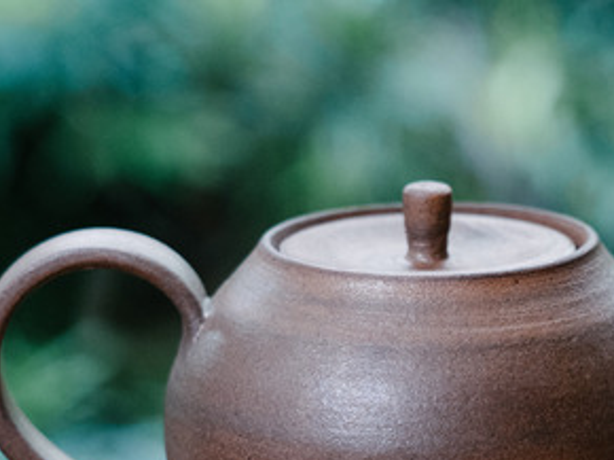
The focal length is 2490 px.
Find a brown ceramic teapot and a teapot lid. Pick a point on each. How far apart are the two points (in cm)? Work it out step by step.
Brown ceramic teapot: pixel (420, 418), depth ≈ 46.9 cm
Teapot lid: pixel (430, 236), depth ≈ 49.2 cm
Gap in the image plane ≈ 3.6 cm
Depth gap = 49.2 − 46.9 = 2.3 cm
Straight-line distance = √(gap in the image plane² + depth gap²) = √(3.6² + 2.3²) = 4.3 cm
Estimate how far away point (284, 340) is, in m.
0.481
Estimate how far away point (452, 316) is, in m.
0.476
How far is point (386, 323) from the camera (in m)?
0.475
